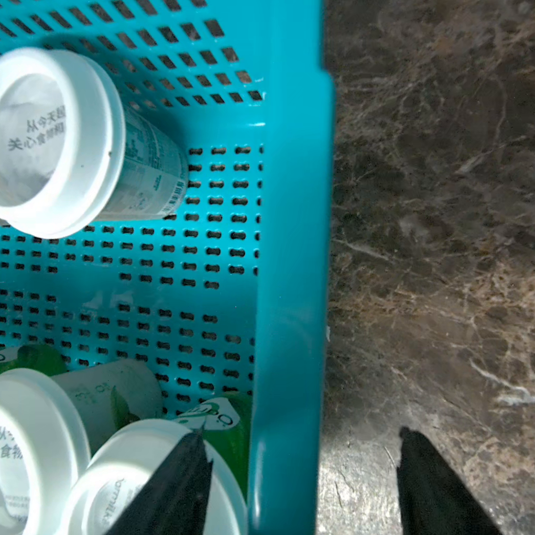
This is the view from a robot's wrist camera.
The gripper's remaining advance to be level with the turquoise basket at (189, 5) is 3 inches.
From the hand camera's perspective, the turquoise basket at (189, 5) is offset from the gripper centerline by 4 inches up.
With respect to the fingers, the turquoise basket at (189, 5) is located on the left.
